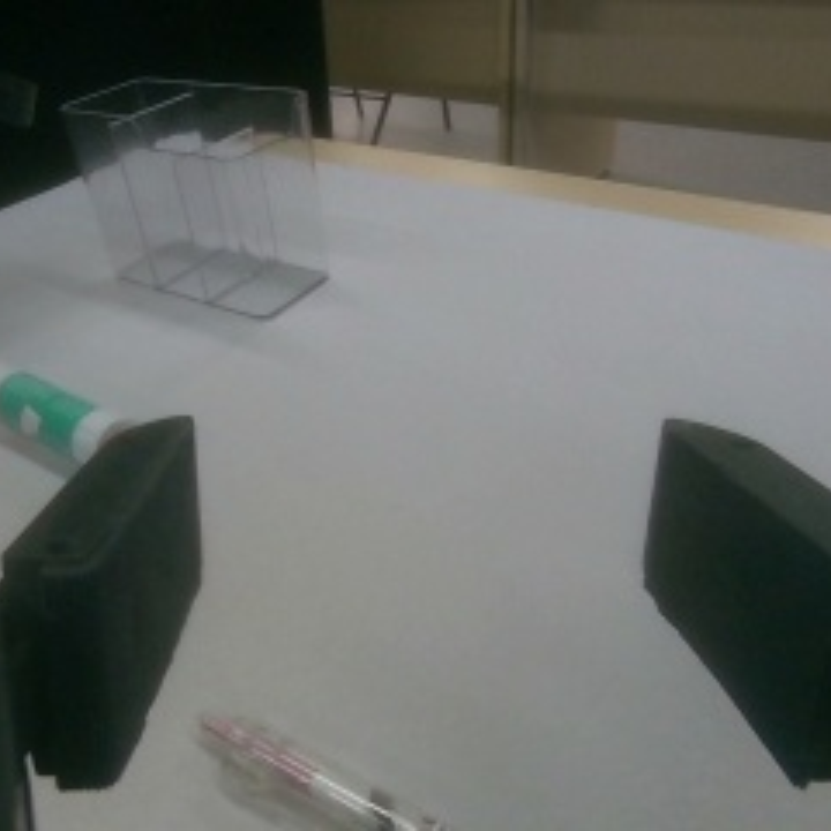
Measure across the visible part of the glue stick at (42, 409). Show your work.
True size ≈ 2.3 cm
Endpoints: (30, 434), (55, 385)
Size in the image = √((55 - 30)² + (434 - 385)²) = 55 px
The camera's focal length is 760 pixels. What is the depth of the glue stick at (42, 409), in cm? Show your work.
Distance from the camera = focal length · true size / size in the image = 760 · 2.3 / 55 = 31.8 cm
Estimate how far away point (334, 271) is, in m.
0.436
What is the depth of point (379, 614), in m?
0.239
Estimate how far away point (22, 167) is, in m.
1.228
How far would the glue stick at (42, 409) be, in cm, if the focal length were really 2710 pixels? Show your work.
Distance from the camera = focal length · true size / size in the image = 2710 · 2.3 / 55 = 113.3 cm
